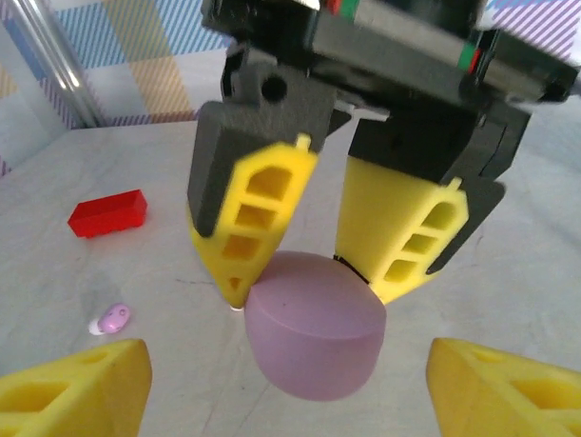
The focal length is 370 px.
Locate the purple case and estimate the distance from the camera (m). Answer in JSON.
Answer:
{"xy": [315, 337], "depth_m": 0.099}

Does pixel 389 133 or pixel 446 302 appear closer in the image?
pixel 389 133

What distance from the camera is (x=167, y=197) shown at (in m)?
0.383

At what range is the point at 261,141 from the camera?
86 mm

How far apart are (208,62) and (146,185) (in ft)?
0.834

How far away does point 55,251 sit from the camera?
1.124ft

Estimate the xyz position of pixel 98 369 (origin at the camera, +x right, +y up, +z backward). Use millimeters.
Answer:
(-37, -29, -71)

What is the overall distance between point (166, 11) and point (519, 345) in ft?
1.896

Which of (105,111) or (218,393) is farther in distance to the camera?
(105,111)

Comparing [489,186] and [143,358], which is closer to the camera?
[143,358]

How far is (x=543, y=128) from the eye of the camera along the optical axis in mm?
356

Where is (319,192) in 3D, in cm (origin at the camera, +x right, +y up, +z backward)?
(2.7, 2.3, -33.9)

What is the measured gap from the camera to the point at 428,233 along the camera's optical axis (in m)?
0.119

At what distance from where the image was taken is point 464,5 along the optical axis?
0.301 feet

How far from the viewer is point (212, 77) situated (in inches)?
22.75

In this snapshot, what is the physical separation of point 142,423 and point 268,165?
181mm

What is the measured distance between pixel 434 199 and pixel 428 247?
21 mm

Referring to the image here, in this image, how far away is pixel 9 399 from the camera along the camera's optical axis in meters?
0.064
